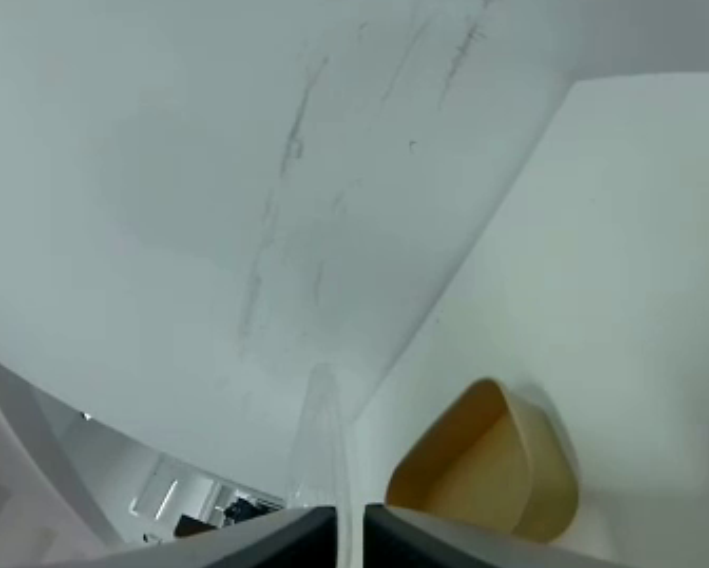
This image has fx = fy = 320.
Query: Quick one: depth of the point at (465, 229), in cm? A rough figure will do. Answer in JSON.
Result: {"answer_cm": 43}
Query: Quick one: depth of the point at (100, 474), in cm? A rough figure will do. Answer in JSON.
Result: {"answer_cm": 269}
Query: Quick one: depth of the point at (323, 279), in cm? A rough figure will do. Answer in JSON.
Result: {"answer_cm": 49}
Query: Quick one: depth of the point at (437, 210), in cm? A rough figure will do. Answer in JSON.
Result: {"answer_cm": 42}
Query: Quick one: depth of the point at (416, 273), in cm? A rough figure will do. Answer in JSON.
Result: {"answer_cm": 47}
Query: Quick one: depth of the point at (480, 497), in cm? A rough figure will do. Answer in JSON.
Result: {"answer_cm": 18}
